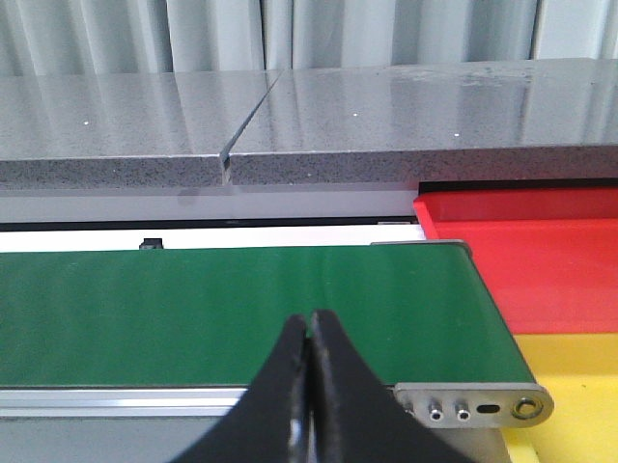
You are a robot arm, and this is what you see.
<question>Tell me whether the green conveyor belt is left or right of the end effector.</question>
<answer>left</answer>
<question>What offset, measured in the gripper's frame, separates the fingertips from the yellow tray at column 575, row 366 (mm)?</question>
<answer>right 185, down 143, forward 183</answer>
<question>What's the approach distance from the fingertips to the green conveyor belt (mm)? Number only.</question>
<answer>173</answer>
